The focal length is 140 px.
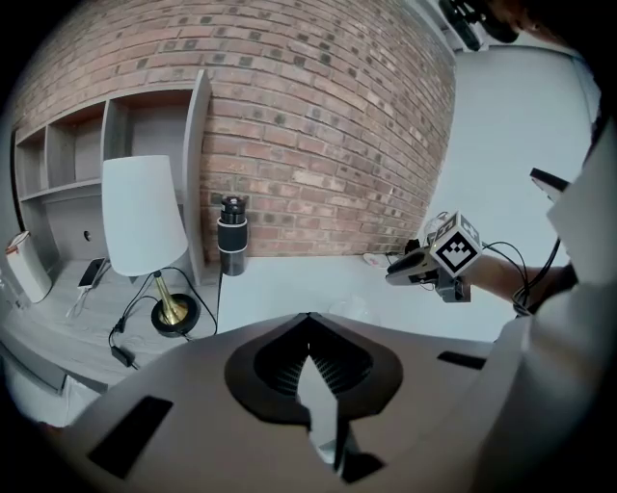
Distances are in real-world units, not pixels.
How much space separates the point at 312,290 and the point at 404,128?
0.88 metres

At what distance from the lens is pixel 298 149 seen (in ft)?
1.48

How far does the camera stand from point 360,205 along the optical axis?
0.67 meters

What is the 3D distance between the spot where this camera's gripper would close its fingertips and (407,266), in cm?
28.6

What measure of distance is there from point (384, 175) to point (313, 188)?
38.4cm

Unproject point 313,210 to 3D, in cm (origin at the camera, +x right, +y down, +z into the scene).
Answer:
(2.8, -13.8, 58.9)

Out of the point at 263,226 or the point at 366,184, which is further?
the point at 366,184

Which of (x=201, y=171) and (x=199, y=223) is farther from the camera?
(x=199, y=223)

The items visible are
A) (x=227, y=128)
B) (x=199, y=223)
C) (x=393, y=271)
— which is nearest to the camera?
(x=393, y=271)

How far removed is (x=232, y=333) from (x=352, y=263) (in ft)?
2.35

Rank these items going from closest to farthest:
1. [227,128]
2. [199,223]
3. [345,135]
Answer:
[227,128] < [199,223] < [345,135]

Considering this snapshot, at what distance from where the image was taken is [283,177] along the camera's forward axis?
0.48 meters

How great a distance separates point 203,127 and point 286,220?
1.389 feet

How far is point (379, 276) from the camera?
0.67 metres

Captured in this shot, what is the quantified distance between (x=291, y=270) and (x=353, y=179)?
463 mm

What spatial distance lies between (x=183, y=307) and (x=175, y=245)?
210mm

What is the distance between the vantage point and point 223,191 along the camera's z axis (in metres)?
0.43

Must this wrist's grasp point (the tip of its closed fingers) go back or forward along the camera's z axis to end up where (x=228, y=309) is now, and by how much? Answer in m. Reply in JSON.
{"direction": "forward", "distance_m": 0.236}

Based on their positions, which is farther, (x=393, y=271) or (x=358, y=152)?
(x=358, y=152)

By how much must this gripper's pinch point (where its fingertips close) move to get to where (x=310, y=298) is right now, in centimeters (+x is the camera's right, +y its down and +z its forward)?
(0.5, 12.5, 35.0)

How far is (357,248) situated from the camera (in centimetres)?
80.6

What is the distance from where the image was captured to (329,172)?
532mm

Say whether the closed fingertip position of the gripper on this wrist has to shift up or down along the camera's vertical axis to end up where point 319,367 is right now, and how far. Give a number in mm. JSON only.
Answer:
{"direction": "down", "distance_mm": 42}

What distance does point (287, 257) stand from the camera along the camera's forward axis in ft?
2.12

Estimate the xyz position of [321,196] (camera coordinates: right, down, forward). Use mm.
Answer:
(59, -190, 572)

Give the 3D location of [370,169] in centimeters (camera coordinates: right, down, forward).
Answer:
(28.9, -33.6, 58.9)

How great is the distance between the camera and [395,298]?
53.6 cm
